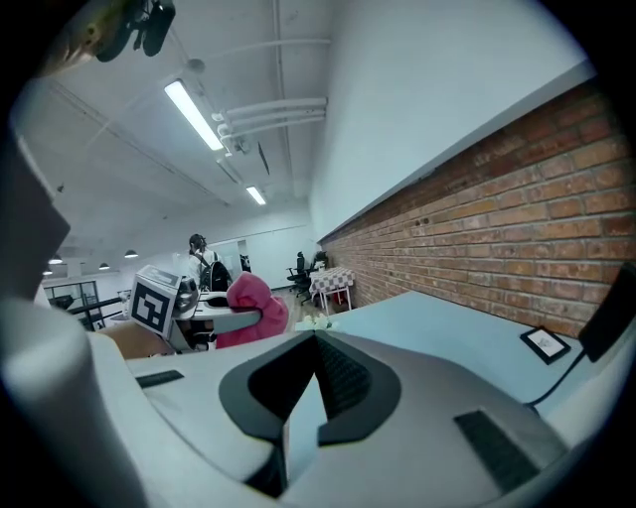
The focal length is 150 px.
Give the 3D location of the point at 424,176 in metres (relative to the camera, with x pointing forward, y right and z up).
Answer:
(0.637, 0.561, 0.399)

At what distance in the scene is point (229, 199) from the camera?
178.60 inches

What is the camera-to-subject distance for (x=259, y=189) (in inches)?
149.66

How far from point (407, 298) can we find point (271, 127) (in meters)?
2.26

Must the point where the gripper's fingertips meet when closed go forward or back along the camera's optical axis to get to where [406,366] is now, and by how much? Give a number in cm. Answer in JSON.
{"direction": "back", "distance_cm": 4.5}

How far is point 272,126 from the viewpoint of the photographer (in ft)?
4.83

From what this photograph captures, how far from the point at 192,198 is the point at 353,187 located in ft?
16.18

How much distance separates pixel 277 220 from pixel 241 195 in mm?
1488

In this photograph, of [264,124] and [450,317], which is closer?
[450,317]

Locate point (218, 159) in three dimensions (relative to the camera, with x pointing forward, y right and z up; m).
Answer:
(1.847, -1.559, 1.446)

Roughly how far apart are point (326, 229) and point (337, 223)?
2.620ft

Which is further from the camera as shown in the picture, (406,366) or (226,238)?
(226,238)

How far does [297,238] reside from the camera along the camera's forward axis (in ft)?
16.64

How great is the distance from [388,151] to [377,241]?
0.81 meters

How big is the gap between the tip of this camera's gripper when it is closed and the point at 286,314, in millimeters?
150

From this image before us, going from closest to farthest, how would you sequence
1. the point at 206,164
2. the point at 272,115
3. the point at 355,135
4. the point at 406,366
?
the point at 406,366 → the point at 355,135 → the point at 272,115 → the point at 206,164

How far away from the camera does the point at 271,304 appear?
0.23 metres

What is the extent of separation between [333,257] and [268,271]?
2.66m

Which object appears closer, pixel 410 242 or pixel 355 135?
pixel 410 242

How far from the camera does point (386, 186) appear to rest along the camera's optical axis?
2.658 feet

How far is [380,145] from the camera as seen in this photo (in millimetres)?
741

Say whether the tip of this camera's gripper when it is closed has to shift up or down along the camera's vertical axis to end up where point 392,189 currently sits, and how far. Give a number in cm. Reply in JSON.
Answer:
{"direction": "up", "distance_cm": 42.2}

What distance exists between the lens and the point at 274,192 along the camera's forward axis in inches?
183.18

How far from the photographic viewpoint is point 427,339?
433mm

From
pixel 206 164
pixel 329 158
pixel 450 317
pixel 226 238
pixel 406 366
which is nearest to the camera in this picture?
pixel 406 366

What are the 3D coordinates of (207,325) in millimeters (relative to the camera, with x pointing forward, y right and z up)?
(167, -155, -104)

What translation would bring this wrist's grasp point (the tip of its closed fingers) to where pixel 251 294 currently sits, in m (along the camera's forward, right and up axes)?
(0.102, -0.092, -0.011)
